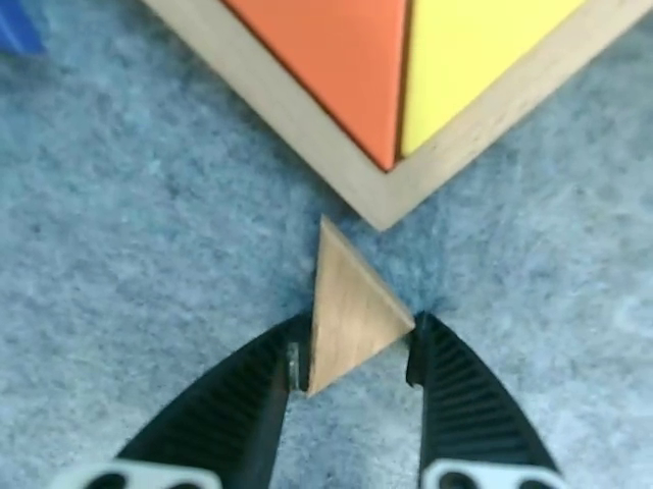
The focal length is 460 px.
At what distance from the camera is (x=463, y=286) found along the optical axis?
0.112m

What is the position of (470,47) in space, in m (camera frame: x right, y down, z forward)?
(0.023, -0.034, 0.080)

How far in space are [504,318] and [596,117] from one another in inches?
2.00

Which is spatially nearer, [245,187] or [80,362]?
[245,187]

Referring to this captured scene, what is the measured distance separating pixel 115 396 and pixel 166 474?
0.066m

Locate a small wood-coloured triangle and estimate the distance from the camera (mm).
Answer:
(346, 306), 106 mm

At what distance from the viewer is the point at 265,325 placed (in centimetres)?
11.8

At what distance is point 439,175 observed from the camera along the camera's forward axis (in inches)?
3.62

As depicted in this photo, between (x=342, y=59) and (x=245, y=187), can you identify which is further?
(x=245, y=187)

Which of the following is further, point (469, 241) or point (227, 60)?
point (469, 241)

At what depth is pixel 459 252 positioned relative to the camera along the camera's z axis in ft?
0.356

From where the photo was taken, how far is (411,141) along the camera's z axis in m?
0.088

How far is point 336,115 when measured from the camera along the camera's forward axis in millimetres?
87

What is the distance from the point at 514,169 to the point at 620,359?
2.46 inches

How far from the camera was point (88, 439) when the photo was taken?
135mm

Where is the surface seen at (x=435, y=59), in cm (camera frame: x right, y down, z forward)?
(1.7, -3.3, 8.1)

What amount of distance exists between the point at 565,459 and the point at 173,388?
0.383ft

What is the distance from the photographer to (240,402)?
3.57 inches
